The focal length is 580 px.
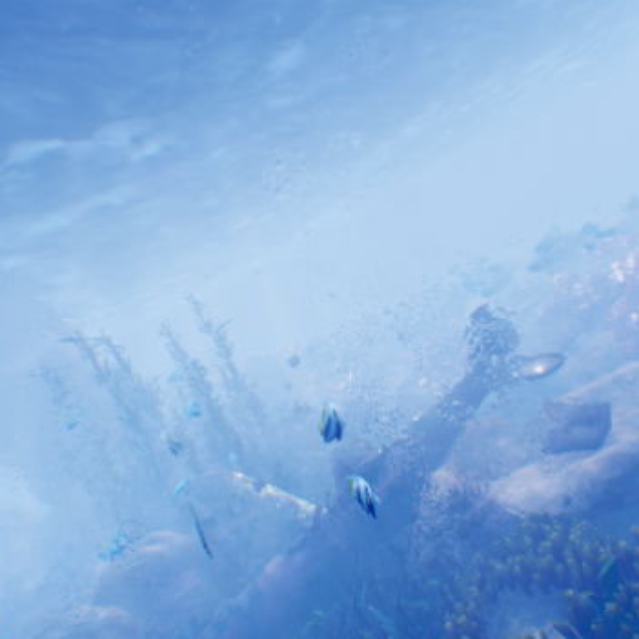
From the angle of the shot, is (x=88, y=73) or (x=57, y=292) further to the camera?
(x=57, y=292)

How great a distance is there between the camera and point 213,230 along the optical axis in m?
37.7

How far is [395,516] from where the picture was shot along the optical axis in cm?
1289

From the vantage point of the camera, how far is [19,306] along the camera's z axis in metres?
32.3

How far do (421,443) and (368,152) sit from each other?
87.1ft

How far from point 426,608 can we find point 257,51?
48.1 ft

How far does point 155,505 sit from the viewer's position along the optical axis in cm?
2577

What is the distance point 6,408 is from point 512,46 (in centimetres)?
3090

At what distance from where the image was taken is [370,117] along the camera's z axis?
28.8m

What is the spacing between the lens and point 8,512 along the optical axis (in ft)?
110

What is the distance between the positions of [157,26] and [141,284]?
32970mm

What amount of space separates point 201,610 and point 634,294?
18.6 metres

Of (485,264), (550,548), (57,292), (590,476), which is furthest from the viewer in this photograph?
(485,264)

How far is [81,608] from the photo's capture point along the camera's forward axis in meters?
13.7

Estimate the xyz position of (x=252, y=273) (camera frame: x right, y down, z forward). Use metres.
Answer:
(-8.22, -5.87, 74.58)

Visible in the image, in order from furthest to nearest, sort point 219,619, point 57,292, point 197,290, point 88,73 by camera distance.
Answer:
point 197,290 > point 57,292 > point 88,73 > point 219,619

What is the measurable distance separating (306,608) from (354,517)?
220cm

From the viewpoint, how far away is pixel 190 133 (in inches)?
797

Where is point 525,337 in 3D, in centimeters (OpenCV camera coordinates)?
(954, 81, 2616)

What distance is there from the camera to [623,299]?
21565mm

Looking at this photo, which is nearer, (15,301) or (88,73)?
(88,73)

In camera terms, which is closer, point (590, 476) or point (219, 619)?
point (590, 476)

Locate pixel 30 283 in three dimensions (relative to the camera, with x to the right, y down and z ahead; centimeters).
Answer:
(-1395, -183, 2957)
